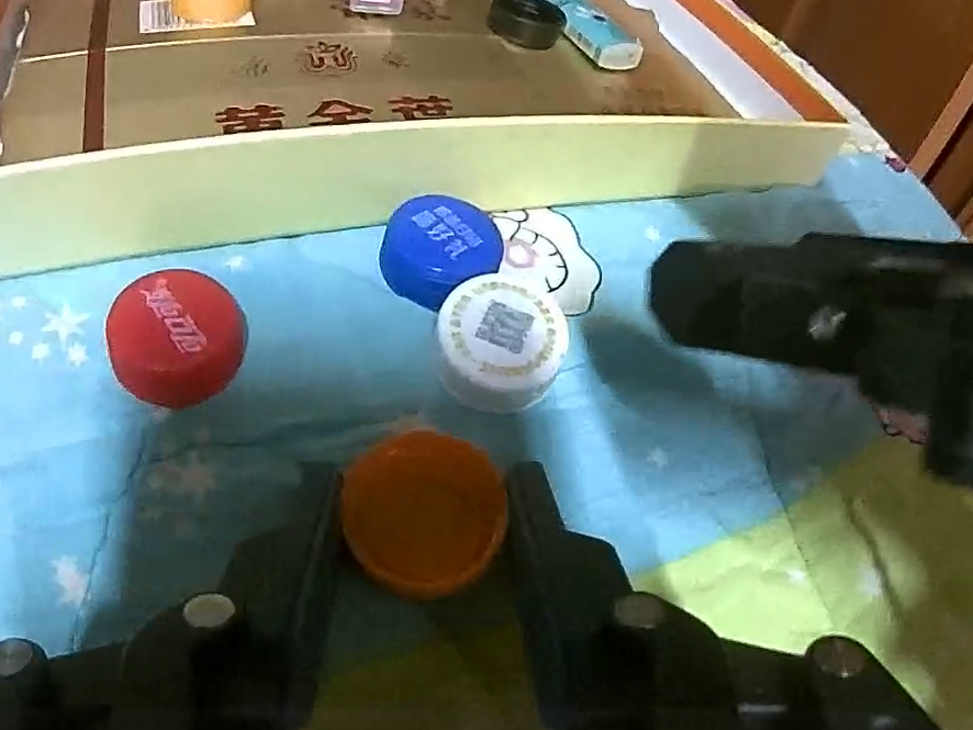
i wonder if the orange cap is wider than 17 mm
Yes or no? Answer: yes
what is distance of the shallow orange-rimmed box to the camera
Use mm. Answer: 136
